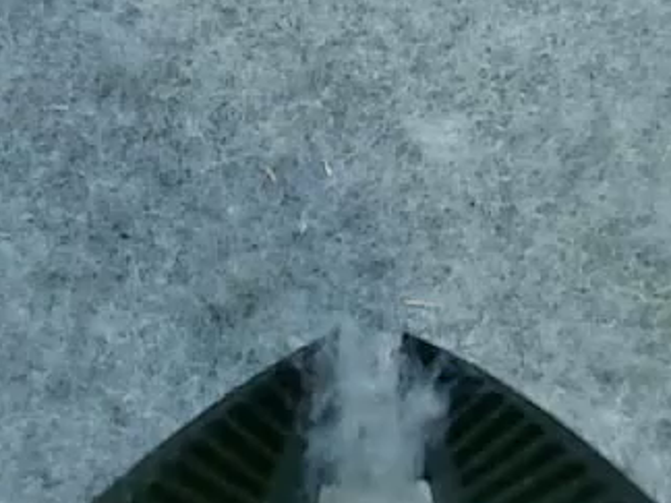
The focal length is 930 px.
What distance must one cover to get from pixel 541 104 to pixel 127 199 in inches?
2.76

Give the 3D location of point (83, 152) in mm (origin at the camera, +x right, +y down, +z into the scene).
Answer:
(-42, -17, 161)

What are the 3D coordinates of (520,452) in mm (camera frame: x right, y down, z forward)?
(21, 23, 106)

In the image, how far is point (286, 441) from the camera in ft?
0.371

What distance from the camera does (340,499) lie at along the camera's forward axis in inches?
5.79

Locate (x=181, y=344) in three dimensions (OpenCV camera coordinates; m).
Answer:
(-0.025, 0.015, 0.154)

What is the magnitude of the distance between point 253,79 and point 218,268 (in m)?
0.032

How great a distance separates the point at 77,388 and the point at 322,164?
0.179ft

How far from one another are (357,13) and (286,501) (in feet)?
0.273

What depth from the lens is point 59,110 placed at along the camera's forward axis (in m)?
0.163

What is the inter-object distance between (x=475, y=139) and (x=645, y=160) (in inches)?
1.04

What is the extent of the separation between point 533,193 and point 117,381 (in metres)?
0.074

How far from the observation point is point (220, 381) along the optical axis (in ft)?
0.501

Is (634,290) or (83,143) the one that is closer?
(634,290)

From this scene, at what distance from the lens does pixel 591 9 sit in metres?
0.146

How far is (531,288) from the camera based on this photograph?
5.67 inches

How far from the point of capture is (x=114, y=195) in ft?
0.522

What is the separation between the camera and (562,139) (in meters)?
0.145

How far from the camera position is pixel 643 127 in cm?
14.3
